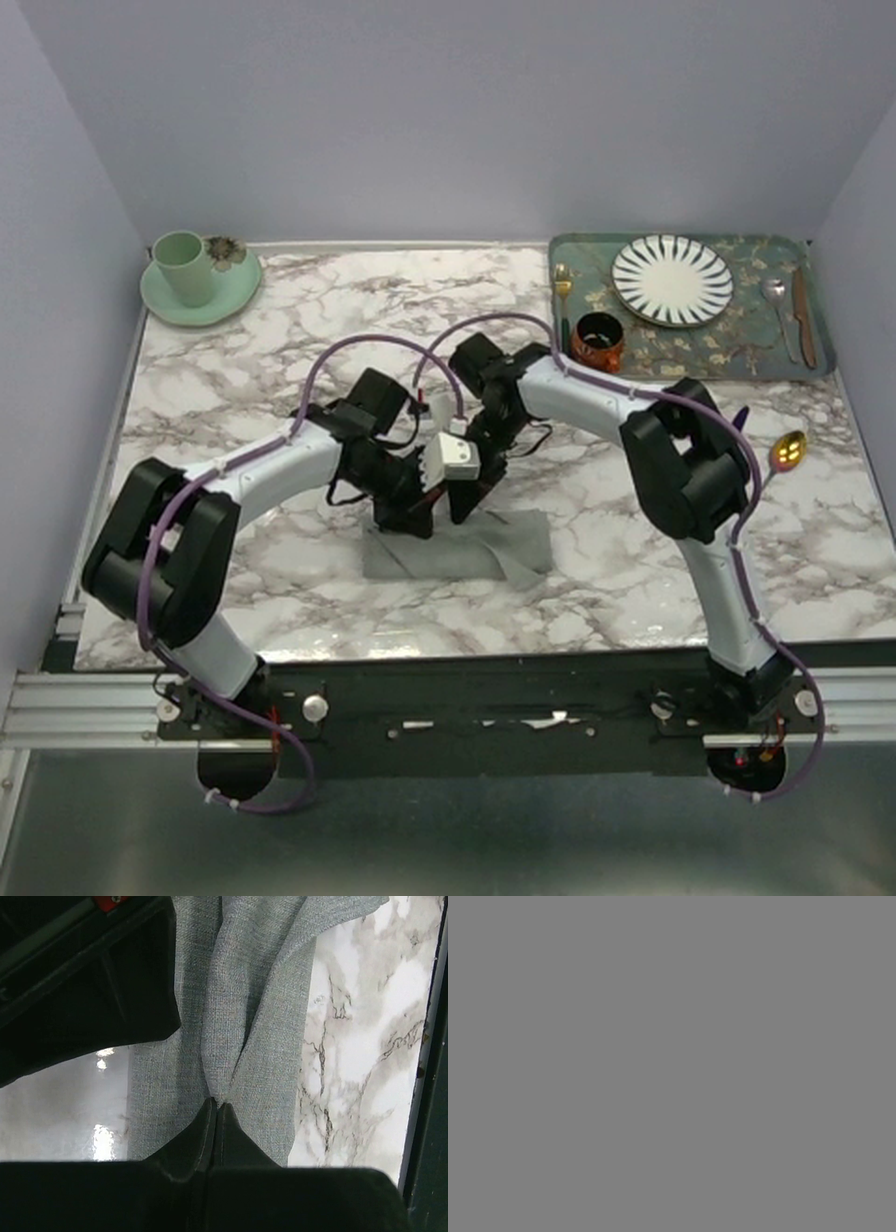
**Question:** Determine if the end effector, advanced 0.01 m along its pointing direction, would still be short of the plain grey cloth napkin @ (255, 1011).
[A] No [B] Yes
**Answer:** [B]

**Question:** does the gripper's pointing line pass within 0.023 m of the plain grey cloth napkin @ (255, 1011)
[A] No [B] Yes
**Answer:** [A]

